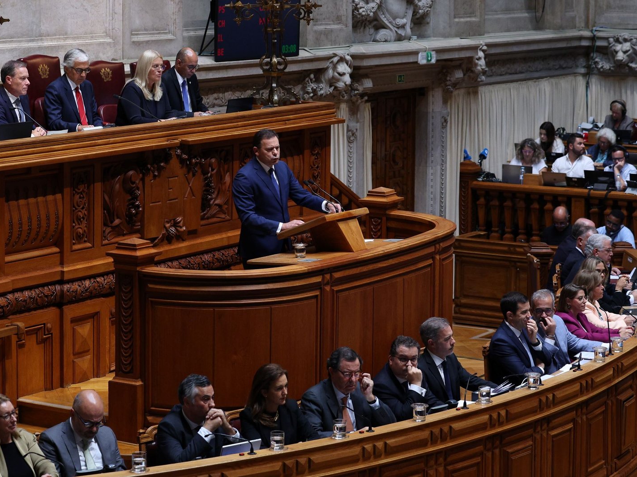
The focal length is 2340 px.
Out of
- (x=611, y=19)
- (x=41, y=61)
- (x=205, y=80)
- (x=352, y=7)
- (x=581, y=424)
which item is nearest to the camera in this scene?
(x=581, y=424)

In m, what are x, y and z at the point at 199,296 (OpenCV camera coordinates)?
(-0.57, 0.28, 11.17)

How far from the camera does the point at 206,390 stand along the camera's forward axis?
994cm

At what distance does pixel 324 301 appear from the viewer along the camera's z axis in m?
11.9

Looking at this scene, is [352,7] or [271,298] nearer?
[271,298]

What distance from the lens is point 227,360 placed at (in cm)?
1134

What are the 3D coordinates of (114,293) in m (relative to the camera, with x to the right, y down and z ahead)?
(-1.13, 0.30, 13.00)

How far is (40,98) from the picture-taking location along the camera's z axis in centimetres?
1478

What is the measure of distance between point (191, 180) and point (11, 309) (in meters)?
2.39

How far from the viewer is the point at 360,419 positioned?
10882mm

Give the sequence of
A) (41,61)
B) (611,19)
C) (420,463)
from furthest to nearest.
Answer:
(611,19) → (41,61) → (420,463)

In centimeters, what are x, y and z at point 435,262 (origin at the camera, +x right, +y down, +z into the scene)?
(68, 14, 1363)

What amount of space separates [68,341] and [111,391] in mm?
1130

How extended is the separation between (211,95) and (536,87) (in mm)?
10581

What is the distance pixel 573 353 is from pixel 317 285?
8.66ft

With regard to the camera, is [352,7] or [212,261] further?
[352,7]

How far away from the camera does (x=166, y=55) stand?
19957mm

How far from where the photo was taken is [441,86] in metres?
26.6

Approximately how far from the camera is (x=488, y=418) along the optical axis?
10.8m

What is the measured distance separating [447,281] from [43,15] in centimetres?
510

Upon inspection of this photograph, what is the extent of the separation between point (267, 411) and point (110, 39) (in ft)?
29.4

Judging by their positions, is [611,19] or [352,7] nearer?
[352,7]

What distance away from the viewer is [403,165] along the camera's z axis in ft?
87.8
